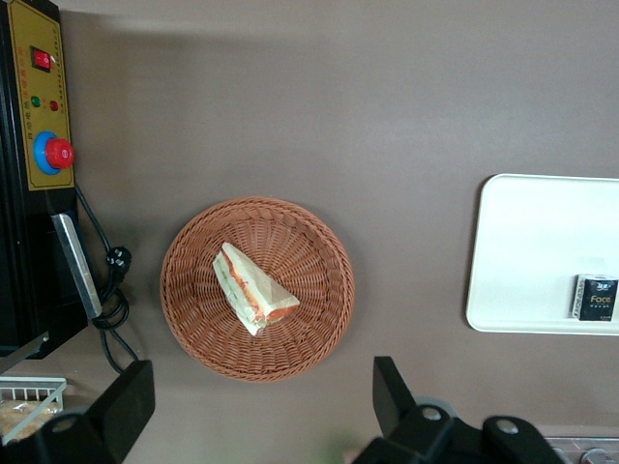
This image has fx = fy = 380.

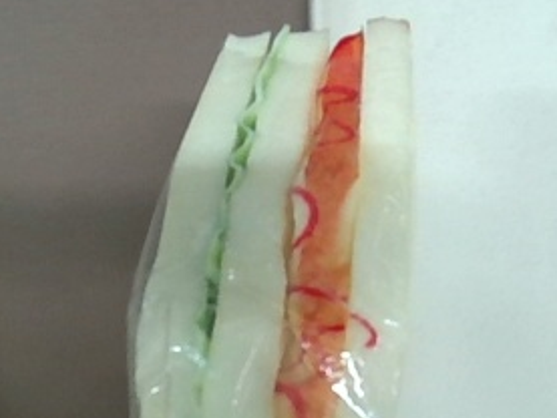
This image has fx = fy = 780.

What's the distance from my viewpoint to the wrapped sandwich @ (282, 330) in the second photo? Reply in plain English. The wrapped sandwich @ (282, 330) in the second photo appears at a camera distance of 12.8 centimeters.
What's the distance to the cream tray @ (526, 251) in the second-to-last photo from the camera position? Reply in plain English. From the lens, the cream tray @ (526, 251) in the second-to-last photo is about 61.8 centimeters away.
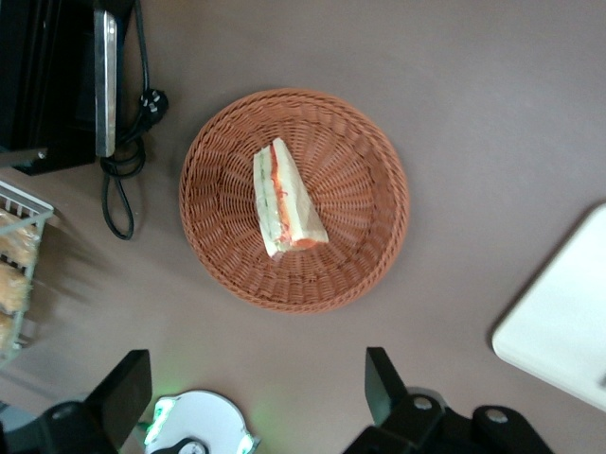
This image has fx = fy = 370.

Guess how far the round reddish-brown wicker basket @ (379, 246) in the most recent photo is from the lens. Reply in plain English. The distance from the camera to the round reddish-brown wicker basket @ (379, 246) in the most recent photo is 48.0 centimeters.
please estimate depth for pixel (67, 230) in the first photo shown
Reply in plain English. Seen from the camera, pixel (67, 230) in the first photo shown lies at a depth of 49.3 centimeters.
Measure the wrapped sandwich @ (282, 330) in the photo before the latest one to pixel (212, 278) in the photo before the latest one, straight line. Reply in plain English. Going straight from the wrapped sandwich @ (282, 330) in the photo before the latest one to pixel (212, 278) in the photo before the latest one covers 1.5 centimeters.
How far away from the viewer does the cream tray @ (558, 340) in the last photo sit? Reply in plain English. The camera depth at the cream tray @ (558, 340) in the last photo is 53.0 centimeters.
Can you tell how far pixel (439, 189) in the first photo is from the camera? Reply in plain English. In camera coordinates, pixel (439, 189) in the first photo has a depth of 59.7 centimeters.
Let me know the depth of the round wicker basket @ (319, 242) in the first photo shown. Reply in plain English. The camera sees the round wicker basket @ (319, 242) in the first photo shown at a depth of 57.5 centimeters.
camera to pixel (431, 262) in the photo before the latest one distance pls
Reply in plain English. The image puts pixel (431, 262) in the photo before the latest one at a depth of 31.6 centimeters.
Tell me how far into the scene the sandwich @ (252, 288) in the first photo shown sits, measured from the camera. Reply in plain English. The distance from the camera to the sandwich @ (252, 288) in the first photo shown is 51.7 centimeters.
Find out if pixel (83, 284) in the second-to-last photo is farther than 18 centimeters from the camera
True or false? true
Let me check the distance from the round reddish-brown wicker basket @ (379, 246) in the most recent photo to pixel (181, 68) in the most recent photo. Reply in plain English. Measured in 3D, the distance from the round reddish-brown wicker basket @ (379, 246) in the most recent photo to pixel (181, 68) in the most recent photo is 34.9 centimeters.
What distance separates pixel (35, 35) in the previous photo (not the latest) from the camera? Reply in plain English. Judging by eye, pixel (35, 35) in the previous photo (not the latest) is 32.9 centimeters from the camera.
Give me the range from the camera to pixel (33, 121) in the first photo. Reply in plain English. The camera sees pixel (33, 121) in the first photo at a depth of 47.8 centimeters.
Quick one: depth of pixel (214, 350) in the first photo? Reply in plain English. Measured from the camera, pixel (214, 350) in the first photo is 60.4 centimeters away.
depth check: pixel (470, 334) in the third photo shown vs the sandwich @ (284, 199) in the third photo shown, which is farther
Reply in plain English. Between pixel (470, 334) in the third photo shown and the sandwich @ (284, 199) in the third photo shown, the object deeper in the scene is pixel (470, 334) in the third photo shown.
